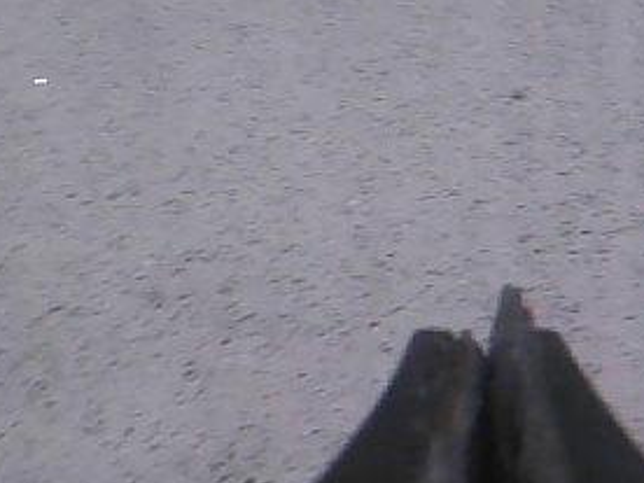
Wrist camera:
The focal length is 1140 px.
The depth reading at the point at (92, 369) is three hundred twenty-four millimetres.
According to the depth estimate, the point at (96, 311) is three hundred forty-four millimetres from the camera.
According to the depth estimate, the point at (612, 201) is three hundred fifty-three millimetres from the camera.
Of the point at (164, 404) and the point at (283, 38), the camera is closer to the point at (164, 404).
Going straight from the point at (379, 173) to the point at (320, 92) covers sixty-six millimetres.
